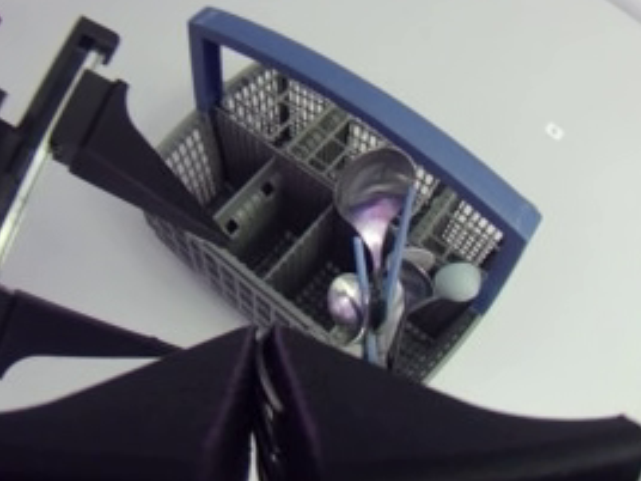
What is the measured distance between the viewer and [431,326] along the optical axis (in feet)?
1.244

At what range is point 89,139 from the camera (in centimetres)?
18.1

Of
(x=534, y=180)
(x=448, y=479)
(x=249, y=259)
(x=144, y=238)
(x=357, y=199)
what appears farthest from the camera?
(x=534, y=180)

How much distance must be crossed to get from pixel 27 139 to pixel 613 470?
19.2 centimetres

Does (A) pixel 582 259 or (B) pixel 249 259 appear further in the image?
(A) pixel 582 259

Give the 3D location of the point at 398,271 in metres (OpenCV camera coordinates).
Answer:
(0.043, 0.018, 0.301)

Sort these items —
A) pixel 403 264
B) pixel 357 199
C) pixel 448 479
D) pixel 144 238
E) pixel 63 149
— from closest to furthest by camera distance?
1. pixel 448 479
2. pixel 63 149
3. pixel 357 199
4. pixel 403 264
5. pixel 144 238

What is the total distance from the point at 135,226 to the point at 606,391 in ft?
1.393

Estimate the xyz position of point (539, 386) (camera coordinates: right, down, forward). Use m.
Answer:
(0.176, 0.118, 0.401)

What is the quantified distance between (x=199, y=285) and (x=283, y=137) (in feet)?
0.453

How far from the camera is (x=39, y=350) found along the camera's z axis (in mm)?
172

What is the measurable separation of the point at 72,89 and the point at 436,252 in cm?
22.6

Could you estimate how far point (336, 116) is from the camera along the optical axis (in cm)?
36.5

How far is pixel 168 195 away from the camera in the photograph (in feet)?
0.675

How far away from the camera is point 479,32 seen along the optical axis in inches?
21.87

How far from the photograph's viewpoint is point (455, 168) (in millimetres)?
228

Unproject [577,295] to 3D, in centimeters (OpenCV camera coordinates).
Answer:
(22.3, 5.1, 43.4)

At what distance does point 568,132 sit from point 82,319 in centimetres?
48.6

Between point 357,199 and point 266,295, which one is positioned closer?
point 357,199

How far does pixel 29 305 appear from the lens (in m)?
0.167

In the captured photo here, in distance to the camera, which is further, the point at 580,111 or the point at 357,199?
the point at 580,111

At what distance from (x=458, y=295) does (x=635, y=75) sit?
1.464 feet

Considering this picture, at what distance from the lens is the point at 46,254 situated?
0.431 m
